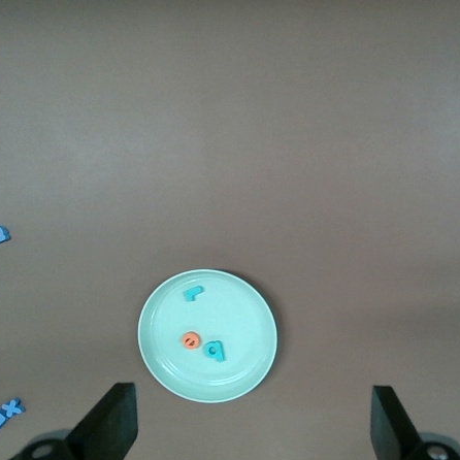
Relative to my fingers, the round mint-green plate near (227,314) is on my left.
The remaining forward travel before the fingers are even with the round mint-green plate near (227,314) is 16.1 in.
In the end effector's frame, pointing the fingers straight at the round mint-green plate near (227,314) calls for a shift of 2.7 in to the left and 3.2 in down.
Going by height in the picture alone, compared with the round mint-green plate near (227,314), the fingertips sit lower.
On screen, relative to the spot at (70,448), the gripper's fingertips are higher.
